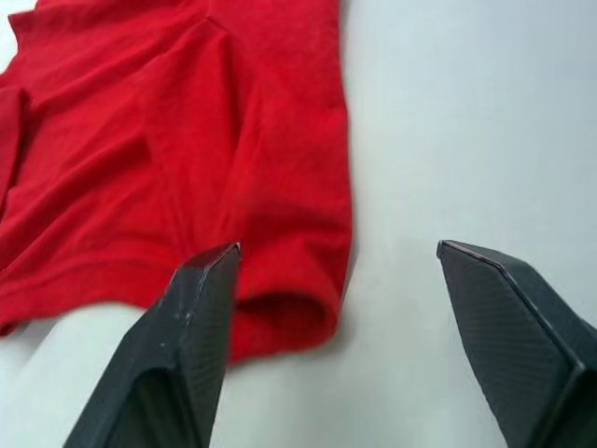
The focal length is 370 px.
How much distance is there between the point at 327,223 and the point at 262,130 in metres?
0.052

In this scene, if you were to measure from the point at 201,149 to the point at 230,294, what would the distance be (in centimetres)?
10.6

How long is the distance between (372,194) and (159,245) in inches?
3.86

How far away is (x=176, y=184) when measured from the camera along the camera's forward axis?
17.2 centimetres

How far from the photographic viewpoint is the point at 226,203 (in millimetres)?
150

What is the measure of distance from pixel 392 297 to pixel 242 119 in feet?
0.364

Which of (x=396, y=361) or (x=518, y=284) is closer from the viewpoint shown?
(x=518, y=284)

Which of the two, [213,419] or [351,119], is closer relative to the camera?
[213,419]

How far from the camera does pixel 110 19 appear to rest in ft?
0.840

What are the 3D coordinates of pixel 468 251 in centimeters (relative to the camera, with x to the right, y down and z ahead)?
(4.0, 0.7, 8.5)

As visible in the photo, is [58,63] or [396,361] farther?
[58,63]

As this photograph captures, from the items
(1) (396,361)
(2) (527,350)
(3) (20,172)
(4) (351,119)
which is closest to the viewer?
(2) (527,350)

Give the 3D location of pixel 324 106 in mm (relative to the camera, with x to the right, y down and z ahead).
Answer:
(11, -51, 161)

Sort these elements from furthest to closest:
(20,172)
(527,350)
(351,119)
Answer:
(20,172) > (351,119) > (527,350)

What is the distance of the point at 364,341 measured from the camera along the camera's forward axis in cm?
11.2

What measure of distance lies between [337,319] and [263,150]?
72mm

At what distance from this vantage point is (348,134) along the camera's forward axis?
155 millimetres

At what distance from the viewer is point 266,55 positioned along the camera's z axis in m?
0.186

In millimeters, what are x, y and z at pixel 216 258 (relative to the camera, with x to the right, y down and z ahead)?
(-19, 8, 83)

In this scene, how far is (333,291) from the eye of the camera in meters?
0.116

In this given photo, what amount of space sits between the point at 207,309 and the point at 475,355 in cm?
6.0

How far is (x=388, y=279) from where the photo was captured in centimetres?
11.9

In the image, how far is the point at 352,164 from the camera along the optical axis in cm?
14.7
